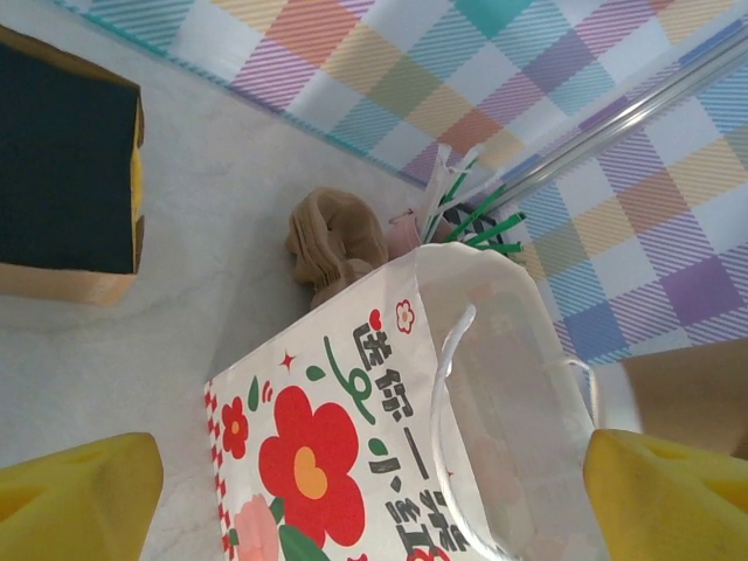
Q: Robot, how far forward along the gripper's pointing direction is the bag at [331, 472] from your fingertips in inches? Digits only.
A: 5
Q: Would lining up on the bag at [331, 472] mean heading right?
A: nope
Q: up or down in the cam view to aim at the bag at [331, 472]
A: down
